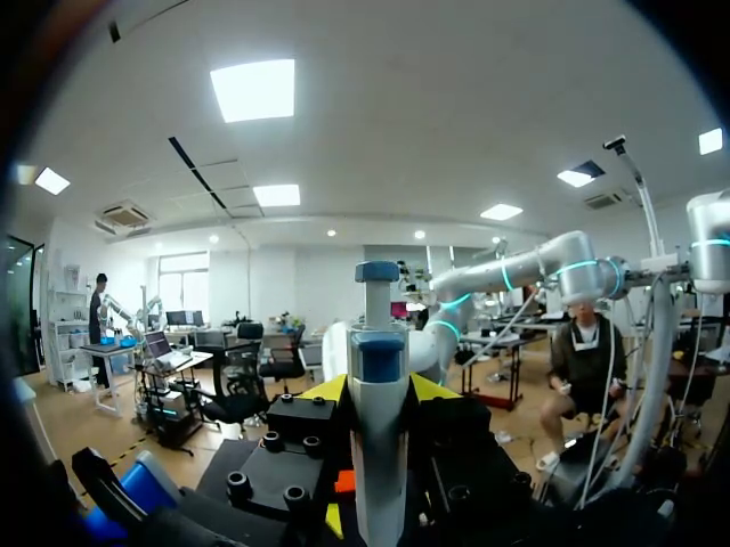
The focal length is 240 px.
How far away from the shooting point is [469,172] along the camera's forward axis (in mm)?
2631

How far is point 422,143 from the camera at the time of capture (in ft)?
6.800

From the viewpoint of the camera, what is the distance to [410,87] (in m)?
1.316

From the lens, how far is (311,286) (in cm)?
512.2

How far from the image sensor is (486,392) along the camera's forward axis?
253.6cm

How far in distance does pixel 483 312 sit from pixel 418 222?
7.168ft

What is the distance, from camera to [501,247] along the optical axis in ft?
14.996

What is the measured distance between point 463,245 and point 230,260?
230.12 inches

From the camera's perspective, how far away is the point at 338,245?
212.86 inches

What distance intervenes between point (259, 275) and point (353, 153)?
366.1cm

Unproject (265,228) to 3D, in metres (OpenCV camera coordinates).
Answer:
(-1.944, -0.994, 3.830)

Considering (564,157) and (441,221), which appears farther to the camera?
(441,221)

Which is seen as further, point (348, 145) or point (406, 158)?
point (406, 158)

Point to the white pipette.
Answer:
(376, 446)

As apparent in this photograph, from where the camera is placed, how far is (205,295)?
14.772 feet

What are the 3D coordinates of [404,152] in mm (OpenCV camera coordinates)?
(286, -1385, 2234)

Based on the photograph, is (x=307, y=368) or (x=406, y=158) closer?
(x=307, y=368)

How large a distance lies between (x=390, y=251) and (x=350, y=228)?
1.670m
